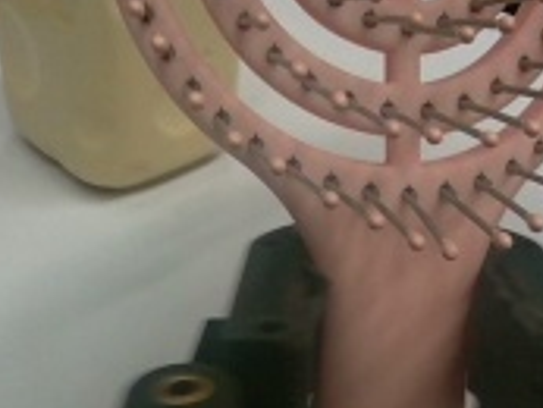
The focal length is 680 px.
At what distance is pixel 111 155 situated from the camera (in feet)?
0.931

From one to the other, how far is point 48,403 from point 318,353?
15.4 centimetres

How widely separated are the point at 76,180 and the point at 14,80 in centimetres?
4.8

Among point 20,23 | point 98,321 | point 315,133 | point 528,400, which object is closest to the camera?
point 528,400

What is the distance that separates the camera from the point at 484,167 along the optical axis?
8.7cm

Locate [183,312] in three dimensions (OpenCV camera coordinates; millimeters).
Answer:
(-31, 40, 249)

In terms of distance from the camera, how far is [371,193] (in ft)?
0.286

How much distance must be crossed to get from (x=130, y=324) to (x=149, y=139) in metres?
0.083

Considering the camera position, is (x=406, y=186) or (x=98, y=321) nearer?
(x=406, y=186)

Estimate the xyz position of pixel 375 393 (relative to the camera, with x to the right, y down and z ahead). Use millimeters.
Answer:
(14, 26, 90)

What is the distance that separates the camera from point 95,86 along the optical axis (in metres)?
0.266

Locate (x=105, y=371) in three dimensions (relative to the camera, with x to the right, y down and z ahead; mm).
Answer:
(-54, 55, 224)

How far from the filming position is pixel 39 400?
21.3 cm

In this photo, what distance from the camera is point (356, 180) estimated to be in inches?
3.46

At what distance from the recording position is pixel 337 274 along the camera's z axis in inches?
3.54

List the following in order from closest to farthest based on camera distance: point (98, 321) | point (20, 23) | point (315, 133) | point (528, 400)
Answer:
point (528, 400) → point (98, 321) → point (20, 23) → point (315, 133)

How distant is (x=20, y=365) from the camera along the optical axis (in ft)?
0.733

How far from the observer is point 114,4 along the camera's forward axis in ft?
0.813

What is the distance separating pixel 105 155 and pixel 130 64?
4.1 cm

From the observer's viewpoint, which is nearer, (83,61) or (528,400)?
(528,400)

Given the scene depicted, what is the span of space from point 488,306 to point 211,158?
0.838 ft

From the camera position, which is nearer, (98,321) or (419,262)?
(419,262)
